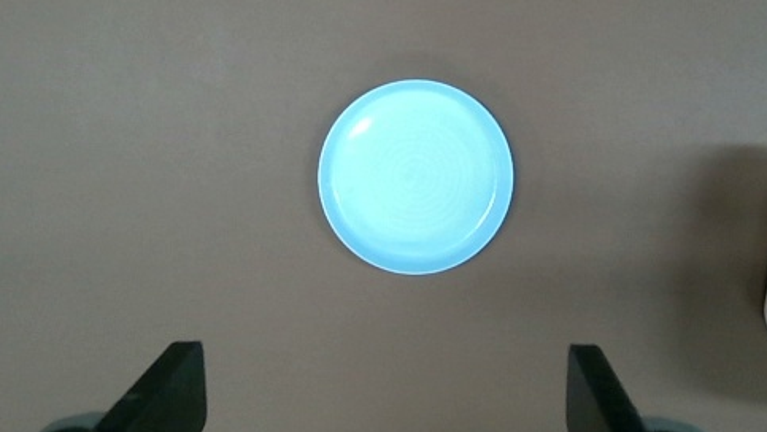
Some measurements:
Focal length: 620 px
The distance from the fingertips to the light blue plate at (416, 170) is 438 mm.
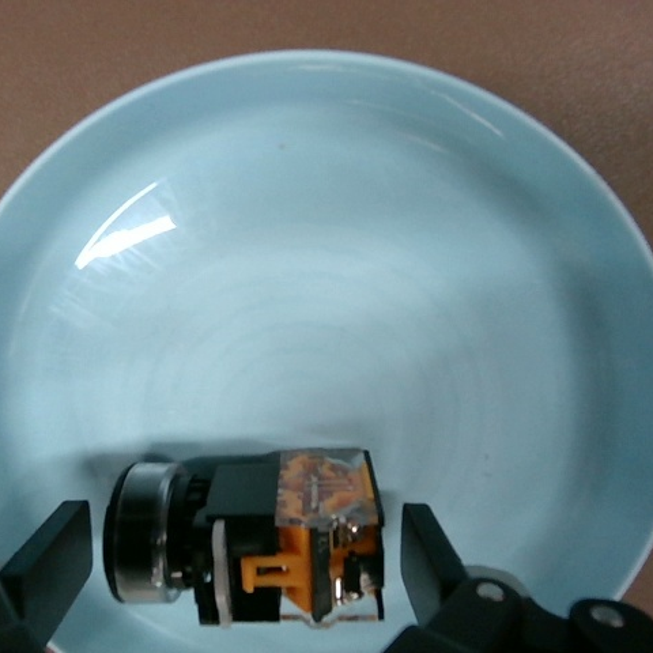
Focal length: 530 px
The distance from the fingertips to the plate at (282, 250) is 89 mm.
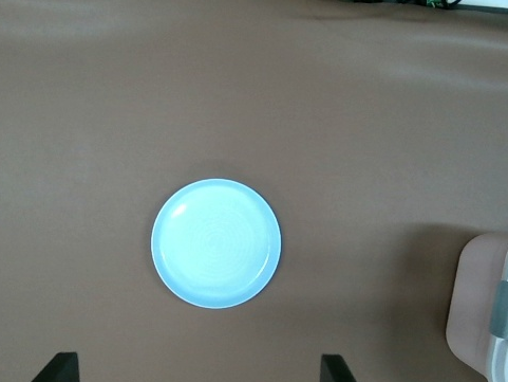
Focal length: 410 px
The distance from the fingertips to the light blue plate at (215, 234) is 439 mm.
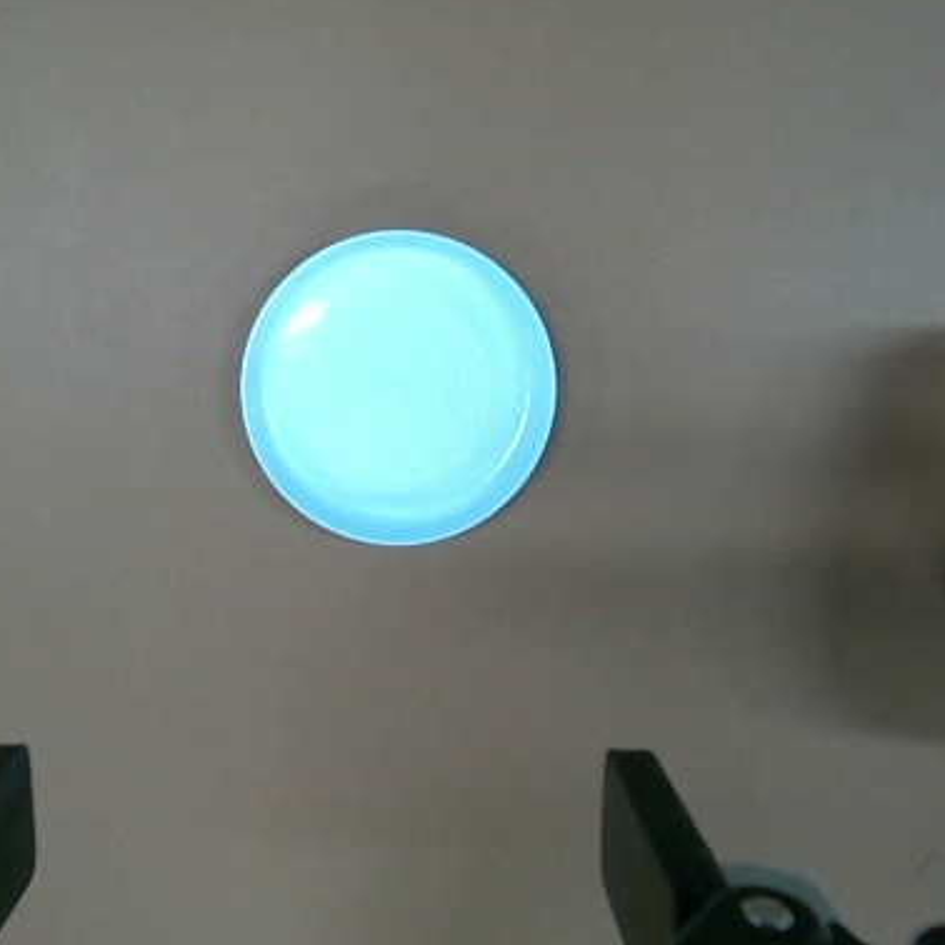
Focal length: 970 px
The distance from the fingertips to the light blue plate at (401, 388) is 432 mm.
